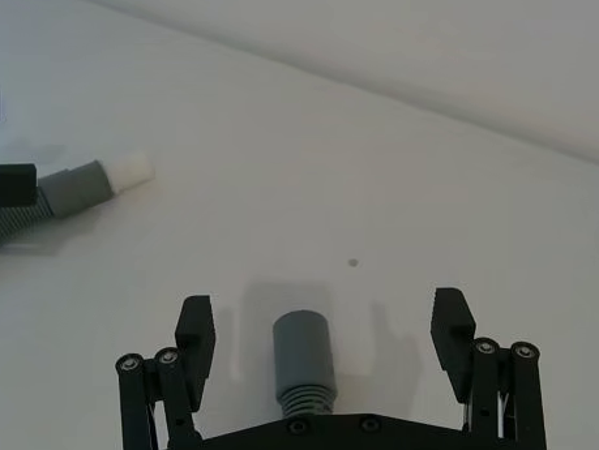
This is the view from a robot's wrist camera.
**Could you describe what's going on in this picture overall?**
A black two-fingered gripper is held open over a plain, pale surface, with a grey cylindrical piece with a ribbed section between its fingers. Off to the left is another grey ribbed hose-like piece with a white tip, partly hidden by something black.

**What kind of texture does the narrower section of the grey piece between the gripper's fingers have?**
Ribbed, with ring-like ridges

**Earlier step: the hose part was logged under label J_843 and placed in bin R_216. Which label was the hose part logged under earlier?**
J_843

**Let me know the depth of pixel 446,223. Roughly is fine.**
30 centimeters

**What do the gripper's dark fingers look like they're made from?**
They look like black plastic or black-coated metal.

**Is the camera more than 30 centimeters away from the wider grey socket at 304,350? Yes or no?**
No

